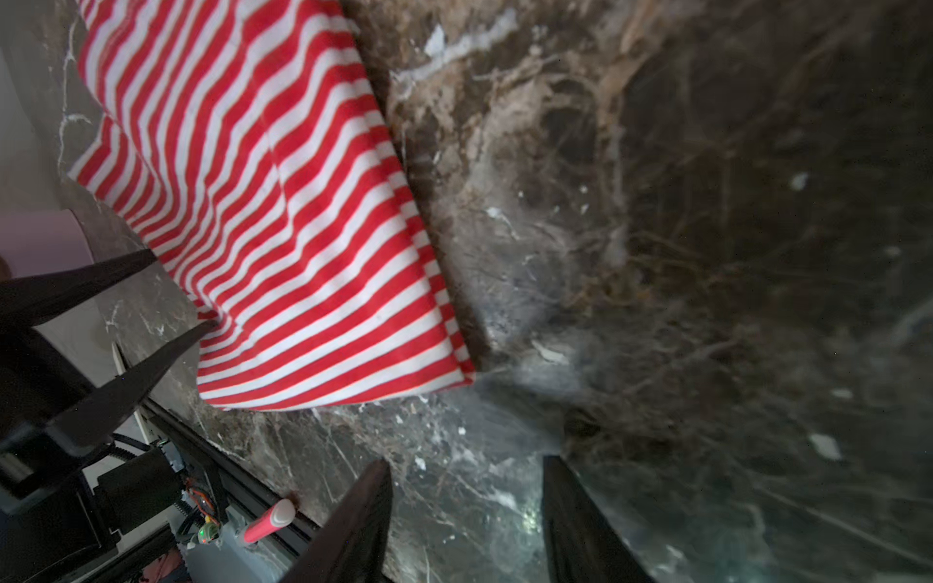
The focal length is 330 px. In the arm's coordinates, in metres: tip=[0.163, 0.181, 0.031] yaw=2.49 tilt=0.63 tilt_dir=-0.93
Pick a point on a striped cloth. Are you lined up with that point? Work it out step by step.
Striped cloth: pixel (241, 159)
Where the gripper would land if lowered vertically: (499, 431)
Gap right in the picture: about -0.110 m
Gap up in the picture: about 0.083 m
Picture right, in the arm's axes = (cos(yaw), sin(yaw)) = (cos(2.49), sin(2.49)) = (-0.795, 0.606)
Picture up, in the arm's axes = (-sin(yaw), cos(yaw)) = (-0.606, -0.795)
Move = gap right * picture right + gap up * picture up = -0.110 * (-0.795, 0.606) + 0.083 * (-0.606, -0.795) = (0.037, -0.133) m
Goal = tip + move = (0.163, 0.181) + (0.037, -0.133) = (0.200, 0.048) m
Length of the move = sqrt(0.037^2 + (-0.133)^2) = 0.138 m
Lined up (within 0.02 m)? 0.138 >= 0.02, so no
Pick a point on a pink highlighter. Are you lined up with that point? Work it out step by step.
Pink highlighter: pixel (277, 519)
Where the gripper would land if lowered vertically: (499, 431)
Gap right in the picture: about -0.156 m
Gap up in the picture: about -0.128 m
Picture right, in the arm's axes = (cos(yaw), sin(yaw)) = (cos(2.49), sin(2.49)) = (-0.795, 0.606)
Picture up, in the arm's axes = (-sin(yaw), cos(yaw)) = (-0.606, -0.795)
Move = gap right * picture right + gap up * picture up = -0.156 * (-0.795, 0.606) + (-0.128) * (-0.606, -0.795) = (0.202, 0.007) m
Goal = tip + move = (0.163, 0.181) + (0.202, 0.007) = (0.365, 0.188) m
Length of the move = sqrt(0.202^2 + 0.007^2) = 0.202 m
Lined up (within 0.02 m)? 0.202 >= 0.02, so no
